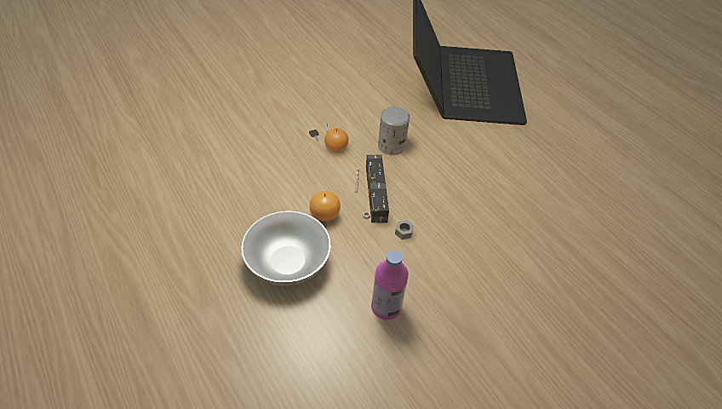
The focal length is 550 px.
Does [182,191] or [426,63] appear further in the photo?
[426,63]

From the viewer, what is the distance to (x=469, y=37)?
184.9cm

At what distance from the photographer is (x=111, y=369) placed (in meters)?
1.04

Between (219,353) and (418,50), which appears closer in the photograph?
(219,353)

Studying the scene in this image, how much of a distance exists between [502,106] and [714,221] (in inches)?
24.21

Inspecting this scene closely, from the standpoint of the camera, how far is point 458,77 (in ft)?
5.50

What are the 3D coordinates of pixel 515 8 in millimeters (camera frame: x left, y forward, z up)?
(-559, 1993, 710)

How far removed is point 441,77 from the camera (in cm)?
166.8

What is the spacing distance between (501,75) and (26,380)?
4.742 ft

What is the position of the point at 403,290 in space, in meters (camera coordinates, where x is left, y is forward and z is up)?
(-0.082, 1.068, -0.166)

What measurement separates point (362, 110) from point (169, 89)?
559 mm

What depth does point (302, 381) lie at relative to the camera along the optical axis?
1.04m

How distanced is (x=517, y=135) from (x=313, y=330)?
810 mm

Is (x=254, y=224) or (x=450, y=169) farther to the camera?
(x=450, y=169)

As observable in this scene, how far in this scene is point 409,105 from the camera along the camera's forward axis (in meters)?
1.60

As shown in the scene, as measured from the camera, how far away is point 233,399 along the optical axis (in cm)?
101.3

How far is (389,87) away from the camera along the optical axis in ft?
5.41
